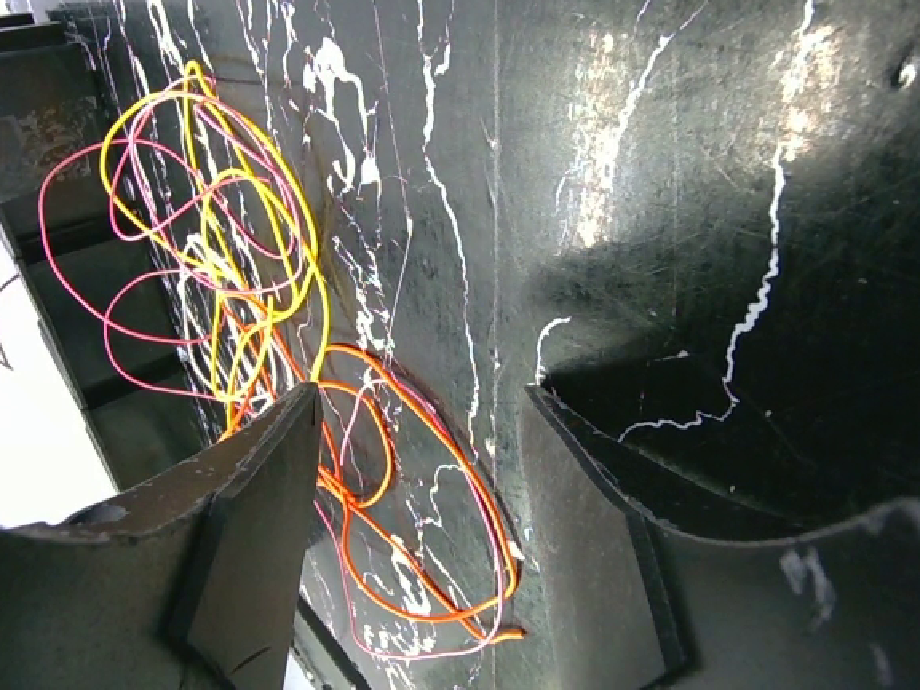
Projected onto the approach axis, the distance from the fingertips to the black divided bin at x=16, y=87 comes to 0.243 meters.
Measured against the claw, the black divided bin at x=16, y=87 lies left.
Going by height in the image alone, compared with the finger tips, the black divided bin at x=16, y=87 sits higher.
